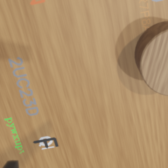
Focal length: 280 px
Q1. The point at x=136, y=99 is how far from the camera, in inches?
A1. Around 7.5in

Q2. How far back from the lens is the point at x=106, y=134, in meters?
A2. Around 0.201m

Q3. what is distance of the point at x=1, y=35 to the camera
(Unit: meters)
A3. Around 0.176m

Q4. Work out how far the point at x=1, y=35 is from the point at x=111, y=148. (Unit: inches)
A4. Around 4.4in

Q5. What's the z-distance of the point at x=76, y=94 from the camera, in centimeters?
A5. Around 19.0cm

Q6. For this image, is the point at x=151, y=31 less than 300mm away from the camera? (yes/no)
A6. Yes

